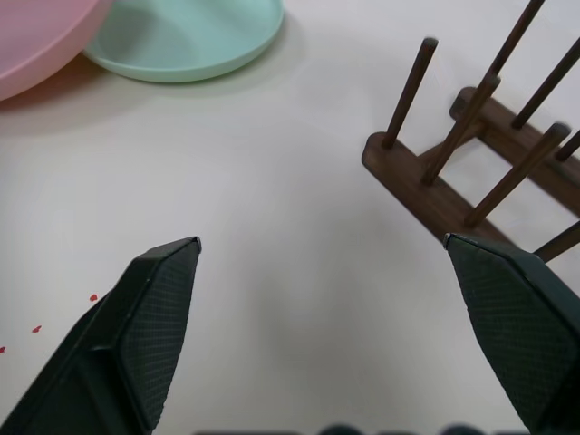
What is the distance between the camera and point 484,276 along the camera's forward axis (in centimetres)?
8.6

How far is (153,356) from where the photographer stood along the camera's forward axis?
0.232ft

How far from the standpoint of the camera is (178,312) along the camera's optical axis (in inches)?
3.33

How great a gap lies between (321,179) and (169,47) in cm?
17.4

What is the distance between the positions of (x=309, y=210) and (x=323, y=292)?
2.08 inches

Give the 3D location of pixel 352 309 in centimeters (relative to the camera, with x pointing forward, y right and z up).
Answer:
(19.3, 3.6, -4.9)

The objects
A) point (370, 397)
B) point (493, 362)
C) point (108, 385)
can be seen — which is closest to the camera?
point (108, 385)

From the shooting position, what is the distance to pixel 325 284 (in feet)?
0.654

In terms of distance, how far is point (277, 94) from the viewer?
27.1 cm

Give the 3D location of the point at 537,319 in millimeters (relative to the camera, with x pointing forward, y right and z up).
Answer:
(67, 48, -19)

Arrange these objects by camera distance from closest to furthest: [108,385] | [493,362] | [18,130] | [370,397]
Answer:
[108,385] < [493,362] < [370,397] < [18,130]

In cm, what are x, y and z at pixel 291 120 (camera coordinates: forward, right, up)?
(25.9, 0.4, 7.2)

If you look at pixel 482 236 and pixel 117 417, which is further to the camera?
pixel 482 236

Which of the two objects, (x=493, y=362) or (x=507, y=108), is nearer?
(x=493, y=362)

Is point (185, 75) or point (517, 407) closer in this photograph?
point (517, 407)

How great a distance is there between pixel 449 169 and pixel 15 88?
298 millimetres

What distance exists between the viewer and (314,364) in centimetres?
17.7

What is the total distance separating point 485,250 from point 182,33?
302 millimetres

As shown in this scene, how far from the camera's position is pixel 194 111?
25.6 cm

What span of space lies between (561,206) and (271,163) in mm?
200

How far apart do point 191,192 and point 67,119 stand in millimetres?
105

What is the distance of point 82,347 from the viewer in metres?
0.059

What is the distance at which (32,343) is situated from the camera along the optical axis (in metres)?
0.171
